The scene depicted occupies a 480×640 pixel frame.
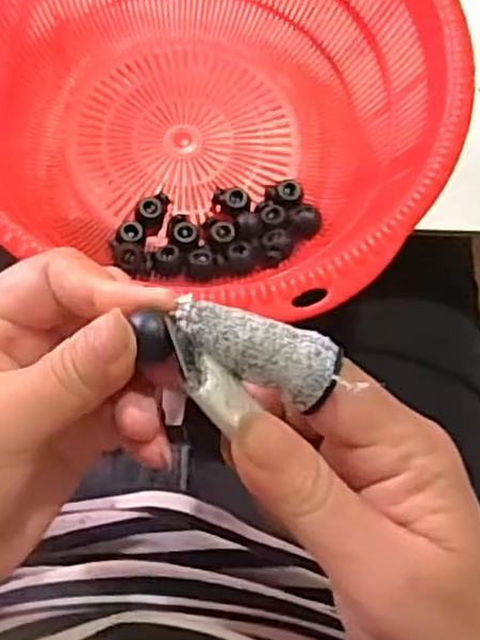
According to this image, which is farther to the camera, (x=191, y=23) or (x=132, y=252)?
(x=191, y=23)

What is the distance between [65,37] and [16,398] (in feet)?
0.855

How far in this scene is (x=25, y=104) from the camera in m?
0.377

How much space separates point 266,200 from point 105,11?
14.1 cm

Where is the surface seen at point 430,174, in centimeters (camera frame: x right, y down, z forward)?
(7.6, -6.1, 32.6)

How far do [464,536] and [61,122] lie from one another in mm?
283

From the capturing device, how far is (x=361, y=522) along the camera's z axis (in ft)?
0.687

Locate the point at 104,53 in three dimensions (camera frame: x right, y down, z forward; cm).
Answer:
(-7.6, -14.9, 40.2)

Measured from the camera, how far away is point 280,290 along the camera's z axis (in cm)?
29.7

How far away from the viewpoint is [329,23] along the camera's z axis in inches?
15.94

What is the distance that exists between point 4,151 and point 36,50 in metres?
0.065

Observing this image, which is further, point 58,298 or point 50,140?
point 50,140

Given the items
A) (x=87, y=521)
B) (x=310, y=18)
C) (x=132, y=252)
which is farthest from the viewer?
(x=310, y=18)

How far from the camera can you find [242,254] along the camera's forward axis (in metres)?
0.369

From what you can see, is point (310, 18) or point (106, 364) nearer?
point (106, 364)

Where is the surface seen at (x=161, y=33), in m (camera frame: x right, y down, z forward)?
(-0.046, -0.162, 0.412)

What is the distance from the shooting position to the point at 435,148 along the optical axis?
0.329 meters

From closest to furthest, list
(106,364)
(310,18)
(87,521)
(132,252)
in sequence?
(106,364)
(87,521)
(132,252)
(310,18)

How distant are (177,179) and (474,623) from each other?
25.8 cm

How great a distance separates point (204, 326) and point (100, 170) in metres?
0.207

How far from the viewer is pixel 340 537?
20.8 centimetres

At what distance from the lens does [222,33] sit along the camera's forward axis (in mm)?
417

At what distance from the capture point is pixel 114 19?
15.95 inches
